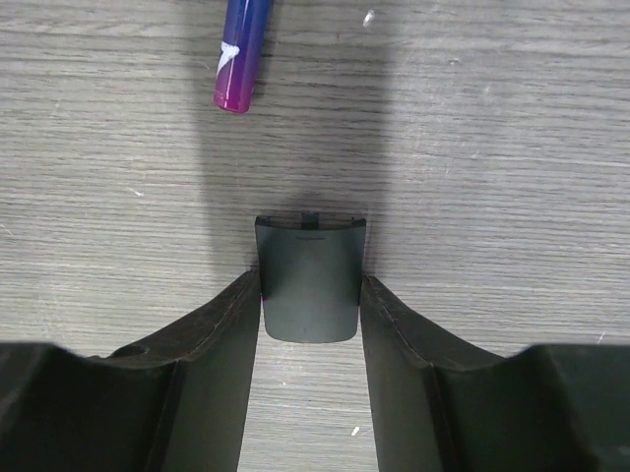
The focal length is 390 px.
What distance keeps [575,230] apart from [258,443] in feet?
0.626

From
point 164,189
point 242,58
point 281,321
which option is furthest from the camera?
point 281,321

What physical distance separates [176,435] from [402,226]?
0.317 ft

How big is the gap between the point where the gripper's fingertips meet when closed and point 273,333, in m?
0.027

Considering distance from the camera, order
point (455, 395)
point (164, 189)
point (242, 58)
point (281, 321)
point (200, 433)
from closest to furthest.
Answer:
point (455, 395) → point (200, 433) → point (242, 58) → point (164, 189) → point (281, 321)

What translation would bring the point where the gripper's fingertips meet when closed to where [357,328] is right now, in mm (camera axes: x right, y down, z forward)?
(20, 21, 14)

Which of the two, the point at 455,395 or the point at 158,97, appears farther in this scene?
the point at 158,97

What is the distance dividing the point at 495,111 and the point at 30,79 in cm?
13.8

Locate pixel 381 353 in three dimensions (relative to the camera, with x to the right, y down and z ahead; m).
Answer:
(0.017, 0.031, 0.102)

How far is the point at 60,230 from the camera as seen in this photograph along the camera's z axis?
141 mm

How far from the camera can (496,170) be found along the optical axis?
0.123 metres

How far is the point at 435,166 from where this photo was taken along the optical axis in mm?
123

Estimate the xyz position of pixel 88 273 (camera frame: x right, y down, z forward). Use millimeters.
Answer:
(-91, 15, 152)

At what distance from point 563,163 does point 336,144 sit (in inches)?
2.87

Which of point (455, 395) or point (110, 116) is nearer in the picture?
point (455, 395)

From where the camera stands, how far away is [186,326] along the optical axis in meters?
0.090

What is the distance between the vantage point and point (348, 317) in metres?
0.151

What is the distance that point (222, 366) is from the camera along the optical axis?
9.1cm

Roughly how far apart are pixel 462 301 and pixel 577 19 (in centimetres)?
10.0

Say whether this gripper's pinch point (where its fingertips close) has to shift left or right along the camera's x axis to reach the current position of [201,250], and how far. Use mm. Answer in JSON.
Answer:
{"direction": "left", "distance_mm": 40}

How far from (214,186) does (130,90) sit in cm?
3.7

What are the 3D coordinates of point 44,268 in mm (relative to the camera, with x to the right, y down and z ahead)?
(-108, 13, 151)

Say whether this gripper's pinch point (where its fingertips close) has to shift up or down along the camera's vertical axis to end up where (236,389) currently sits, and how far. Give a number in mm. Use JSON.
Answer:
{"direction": "down", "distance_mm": 25}

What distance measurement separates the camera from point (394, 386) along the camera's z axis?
3.39 inches

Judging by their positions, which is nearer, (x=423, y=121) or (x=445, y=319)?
(x=423, y=121)

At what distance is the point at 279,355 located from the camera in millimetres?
175

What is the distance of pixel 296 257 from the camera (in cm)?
13.4
